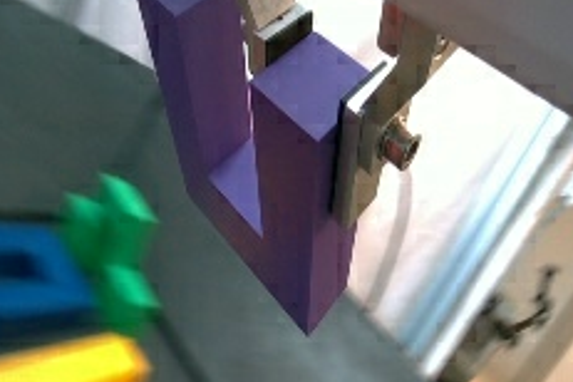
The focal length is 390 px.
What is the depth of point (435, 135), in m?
0.618
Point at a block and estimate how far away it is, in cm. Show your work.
Position in the image: (31, 284)
Edges: (38, 226), (38, 331)
Size in pixels = 331 − 226 = 105 px
Physical size ≈ 10.8 cm
Distance = focal length × physical size / size in pixels = 390 × 10.8 / 105 = 40.1 cm
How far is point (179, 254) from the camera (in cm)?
55.5
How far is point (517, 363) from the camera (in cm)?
242.4
